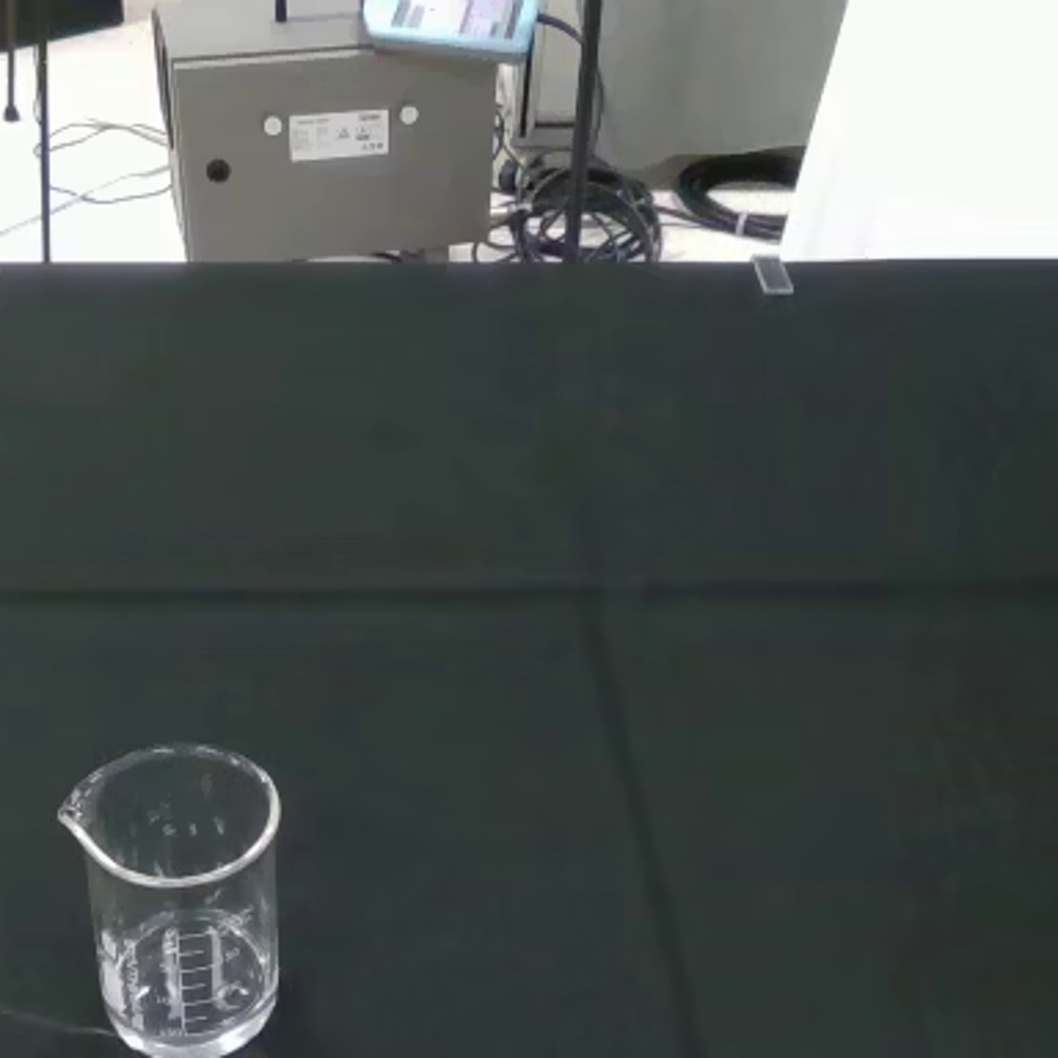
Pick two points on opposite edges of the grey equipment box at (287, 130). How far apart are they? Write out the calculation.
Actual size: about 39.2 cm
Endpoints: (169, 130), (491, 130)
Size in pixels = 491 - 169 = 322 px
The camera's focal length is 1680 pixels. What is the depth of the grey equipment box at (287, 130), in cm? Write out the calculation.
Depth = focal length * actual size / size in pixels = 1680 * 39.2 / 322 = 204.5 cm
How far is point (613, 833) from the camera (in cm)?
68.8
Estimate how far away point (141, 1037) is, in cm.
59.5
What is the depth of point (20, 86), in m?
2.790
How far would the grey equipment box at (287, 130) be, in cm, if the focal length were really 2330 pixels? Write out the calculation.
Depth = focal length * actual size / size in pixels = 2330 * 39.2 / 322 = 283.7 cm
